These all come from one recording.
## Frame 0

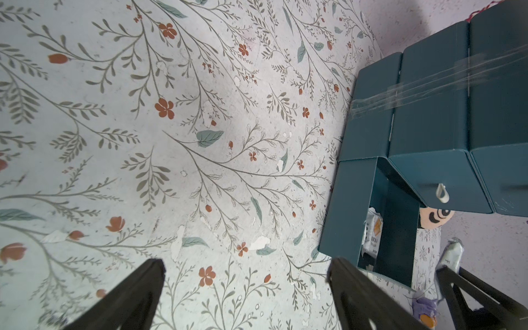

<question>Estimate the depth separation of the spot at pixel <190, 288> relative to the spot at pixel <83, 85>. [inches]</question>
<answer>1.2</answer>
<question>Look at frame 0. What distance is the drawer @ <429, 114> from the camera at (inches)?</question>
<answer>9.3</answer>
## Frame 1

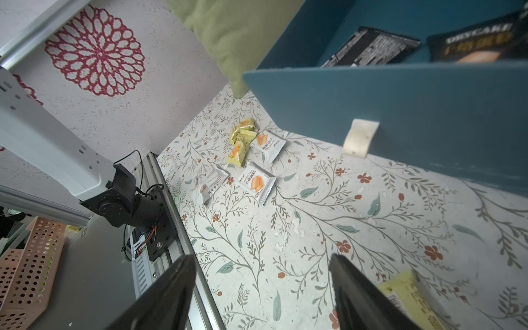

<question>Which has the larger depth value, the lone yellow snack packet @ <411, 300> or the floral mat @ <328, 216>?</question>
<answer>floral mat</answer>
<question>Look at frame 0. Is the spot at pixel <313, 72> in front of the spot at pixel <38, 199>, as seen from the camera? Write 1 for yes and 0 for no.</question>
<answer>0</answer>
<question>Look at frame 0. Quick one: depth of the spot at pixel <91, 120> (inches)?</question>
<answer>5.8</answer>
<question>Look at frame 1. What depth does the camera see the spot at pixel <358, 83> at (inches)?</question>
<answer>3.6</answer>
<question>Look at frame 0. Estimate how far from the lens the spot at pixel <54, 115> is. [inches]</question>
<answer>5.4</answer>
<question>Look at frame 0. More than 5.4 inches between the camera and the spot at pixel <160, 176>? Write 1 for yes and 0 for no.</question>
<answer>1</answer>
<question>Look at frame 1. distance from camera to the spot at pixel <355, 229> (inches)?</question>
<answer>9.6</answer>
